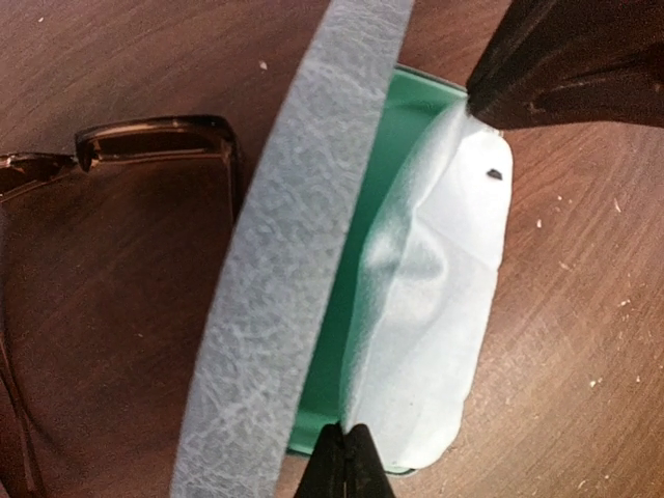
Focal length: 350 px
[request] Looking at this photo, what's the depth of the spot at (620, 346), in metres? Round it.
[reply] 0.15 metres
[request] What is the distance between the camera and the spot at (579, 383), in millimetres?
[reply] 142 millimetres
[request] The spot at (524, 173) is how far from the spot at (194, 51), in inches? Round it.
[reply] 7 inches
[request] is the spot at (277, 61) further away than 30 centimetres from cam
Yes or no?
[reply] No
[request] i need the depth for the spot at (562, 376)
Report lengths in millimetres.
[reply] 142 millimetres
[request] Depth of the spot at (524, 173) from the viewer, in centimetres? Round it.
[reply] 15 centimetres
